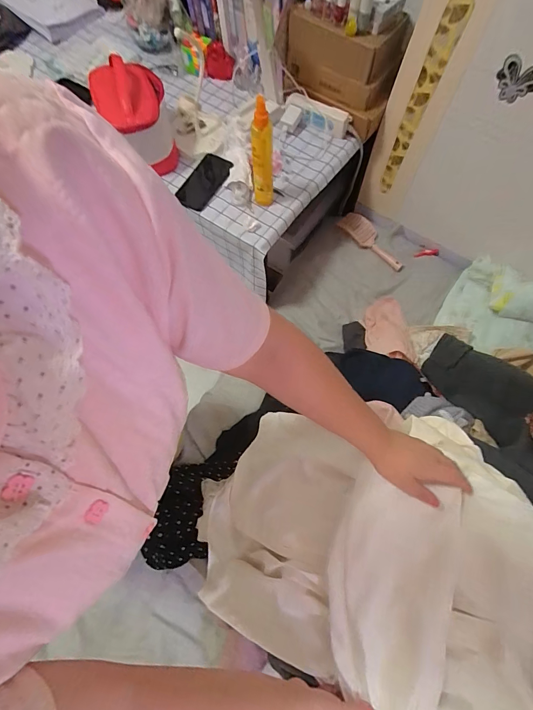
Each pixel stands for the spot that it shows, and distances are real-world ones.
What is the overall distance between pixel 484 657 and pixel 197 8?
1.42m

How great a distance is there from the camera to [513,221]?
1.01 meters

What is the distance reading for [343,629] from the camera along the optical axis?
436 millimetres

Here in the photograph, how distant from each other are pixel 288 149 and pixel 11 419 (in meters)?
0.90

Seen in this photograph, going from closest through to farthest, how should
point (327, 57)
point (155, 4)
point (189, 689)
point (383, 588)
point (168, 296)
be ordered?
1. point (168, 296)
2. point (189, 689)
3. point (383, 588)
4. point (327, 57)
5. point (155, 4)

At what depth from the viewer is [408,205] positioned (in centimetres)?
124.1

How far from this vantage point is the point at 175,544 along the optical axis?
0.70 m

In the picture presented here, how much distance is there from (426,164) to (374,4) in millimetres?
459

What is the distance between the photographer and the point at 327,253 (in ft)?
3.40

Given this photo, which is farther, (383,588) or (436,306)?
(436,306)

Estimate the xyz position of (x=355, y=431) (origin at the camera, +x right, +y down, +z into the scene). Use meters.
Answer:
(0.106, 0.091, 0.401)

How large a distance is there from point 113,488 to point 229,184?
30.03 inches

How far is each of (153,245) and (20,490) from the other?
0.542 feet

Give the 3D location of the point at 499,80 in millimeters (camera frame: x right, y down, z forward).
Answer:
(476, -554, 725)

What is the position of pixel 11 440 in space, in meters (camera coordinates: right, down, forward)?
(-0.147, 0.050, 0.203)

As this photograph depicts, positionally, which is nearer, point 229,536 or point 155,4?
point 229,536

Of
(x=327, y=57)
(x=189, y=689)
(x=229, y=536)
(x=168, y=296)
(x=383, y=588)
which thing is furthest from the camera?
(x=327, y=57)

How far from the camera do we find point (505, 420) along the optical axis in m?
0.64

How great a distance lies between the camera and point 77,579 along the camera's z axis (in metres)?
0.25

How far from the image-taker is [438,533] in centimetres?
41.2

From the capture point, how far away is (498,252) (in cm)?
111.2

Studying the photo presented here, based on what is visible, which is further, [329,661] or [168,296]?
[329,661]

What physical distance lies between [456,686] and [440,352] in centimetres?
52.9
